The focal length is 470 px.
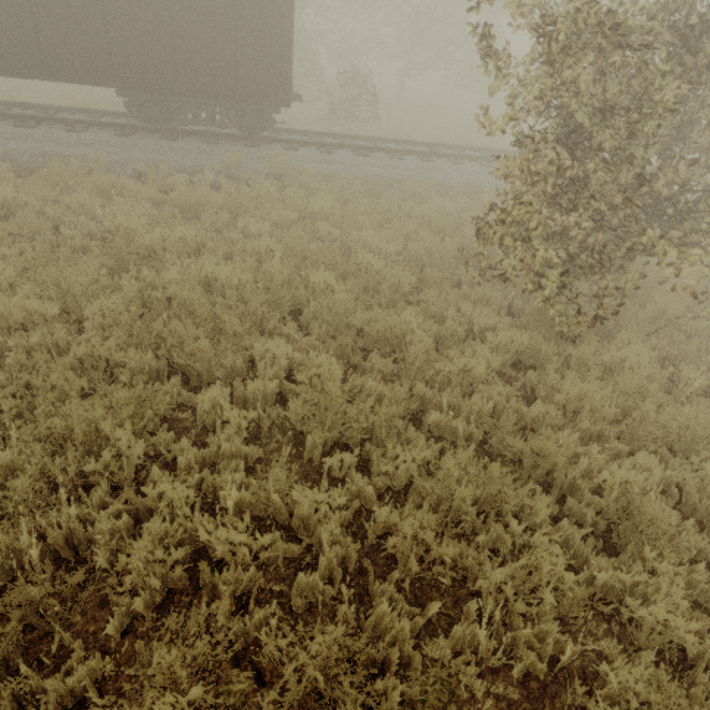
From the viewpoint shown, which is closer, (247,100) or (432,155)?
(247,100)

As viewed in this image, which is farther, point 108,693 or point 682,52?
point 682,52

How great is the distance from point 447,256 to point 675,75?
13.5 ft

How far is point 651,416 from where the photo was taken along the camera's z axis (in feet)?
16.5

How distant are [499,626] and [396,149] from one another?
528 inches

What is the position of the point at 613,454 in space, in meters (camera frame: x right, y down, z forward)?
(2.85, 1.09, 5.04)

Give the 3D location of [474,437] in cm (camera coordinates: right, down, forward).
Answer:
(130, 88, 504)

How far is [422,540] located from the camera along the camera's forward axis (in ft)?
12.6

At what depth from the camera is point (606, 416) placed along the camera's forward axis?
201 inches

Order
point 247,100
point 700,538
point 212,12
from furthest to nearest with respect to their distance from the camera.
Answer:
point 247,100, point 212,12, point 700,538

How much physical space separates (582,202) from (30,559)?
664 centimetres

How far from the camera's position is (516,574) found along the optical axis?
358 cm

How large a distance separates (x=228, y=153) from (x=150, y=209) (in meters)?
3.25

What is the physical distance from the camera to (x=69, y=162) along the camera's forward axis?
10594 mm

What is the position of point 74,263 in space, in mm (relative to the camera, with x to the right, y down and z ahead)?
(-3996, -1319, 6931)

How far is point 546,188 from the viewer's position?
5.79m

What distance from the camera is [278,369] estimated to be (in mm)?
5415

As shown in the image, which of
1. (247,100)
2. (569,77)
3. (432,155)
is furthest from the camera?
(432,155)

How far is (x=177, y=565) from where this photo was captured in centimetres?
365

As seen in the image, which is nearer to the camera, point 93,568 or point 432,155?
point 93,568

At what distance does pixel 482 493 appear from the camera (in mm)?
4233

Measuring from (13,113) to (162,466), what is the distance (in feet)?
38.1

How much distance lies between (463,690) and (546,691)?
68 centimetres
